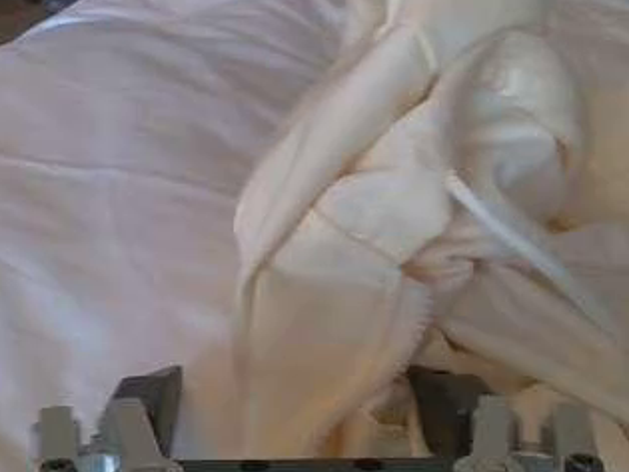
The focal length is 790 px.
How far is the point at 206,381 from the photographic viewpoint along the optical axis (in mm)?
234

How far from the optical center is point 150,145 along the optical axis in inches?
13.98

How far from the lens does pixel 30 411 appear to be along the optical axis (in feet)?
0.69

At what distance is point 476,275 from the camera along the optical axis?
0.25 m

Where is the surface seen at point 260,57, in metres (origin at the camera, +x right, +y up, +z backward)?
(-0.037, 0.122, -0.531)

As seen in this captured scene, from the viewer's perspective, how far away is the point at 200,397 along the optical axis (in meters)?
0.23

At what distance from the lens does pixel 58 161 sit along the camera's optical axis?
32.8 centimetres

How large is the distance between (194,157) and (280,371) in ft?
0.53

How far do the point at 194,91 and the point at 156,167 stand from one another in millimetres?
95

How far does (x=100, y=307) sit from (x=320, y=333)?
7.7 cm

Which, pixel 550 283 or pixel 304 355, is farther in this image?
pixel 550 283

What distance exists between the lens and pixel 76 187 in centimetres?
31.2

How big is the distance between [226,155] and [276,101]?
0.284ft

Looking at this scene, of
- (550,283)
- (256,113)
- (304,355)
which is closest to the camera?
(304,355)

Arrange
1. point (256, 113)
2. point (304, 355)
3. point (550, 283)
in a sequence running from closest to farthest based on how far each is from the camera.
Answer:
1. point (304, 355)
2. point (550, 283)
3. point (256, 113)

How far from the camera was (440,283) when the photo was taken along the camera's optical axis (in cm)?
24.2

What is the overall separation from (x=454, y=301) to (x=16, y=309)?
13.7 centimetres

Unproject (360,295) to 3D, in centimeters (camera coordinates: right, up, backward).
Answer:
(1.3, -1.6, -22.4)

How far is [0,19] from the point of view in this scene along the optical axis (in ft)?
8.53

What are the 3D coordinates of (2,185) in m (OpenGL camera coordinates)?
(-0.123, 0.020, -0.302)

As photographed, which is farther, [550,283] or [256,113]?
[256,113]
